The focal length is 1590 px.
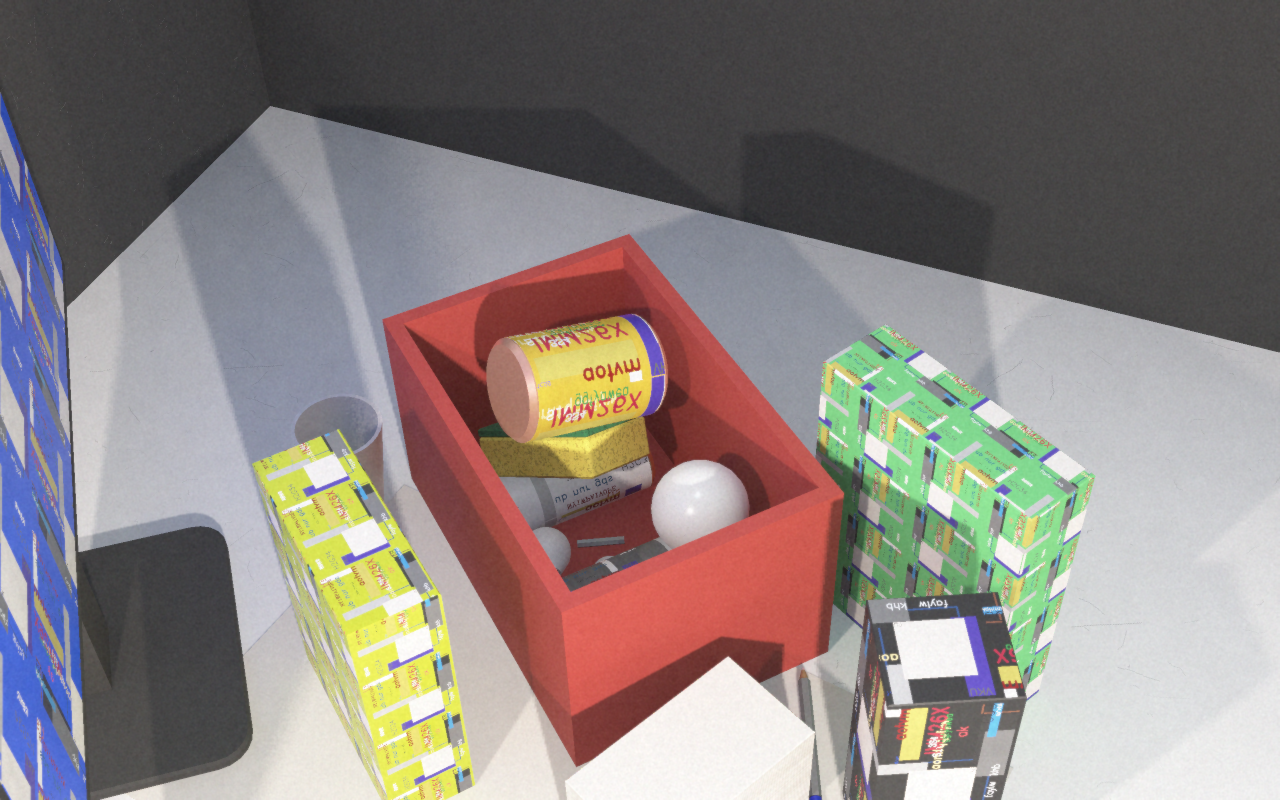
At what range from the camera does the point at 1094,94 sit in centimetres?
125.5

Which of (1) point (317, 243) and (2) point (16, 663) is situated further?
(1) point (317, 243)

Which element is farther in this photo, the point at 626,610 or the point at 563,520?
the point at 563,520

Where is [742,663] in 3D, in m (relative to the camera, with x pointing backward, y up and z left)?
(-1.093, -0.181, -0.070)

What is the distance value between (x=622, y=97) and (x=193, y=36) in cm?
40.9

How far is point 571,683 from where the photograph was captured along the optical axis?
101.0cm

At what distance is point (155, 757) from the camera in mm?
1078

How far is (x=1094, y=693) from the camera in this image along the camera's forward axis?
111.0 cm

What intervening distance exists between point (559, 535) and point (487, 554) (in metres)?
0.089

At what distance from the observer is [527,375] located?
1.070m

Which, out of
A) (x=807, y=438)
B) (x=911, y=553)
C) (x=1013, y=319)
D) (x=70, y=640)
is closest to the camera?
(x=70, y=640)

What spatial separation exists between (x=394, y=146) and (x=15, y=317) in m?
0.628

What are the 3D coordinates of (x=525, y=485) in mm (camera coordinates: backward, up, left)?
(-1186, -64, 85)

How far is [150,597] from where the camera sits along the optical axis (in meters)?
1.176

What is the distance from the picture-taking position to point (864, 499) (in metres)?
1.066

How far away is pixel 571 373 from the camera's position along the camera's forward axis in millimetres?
1083

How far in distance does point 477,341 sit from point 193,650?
30.2 centimetres
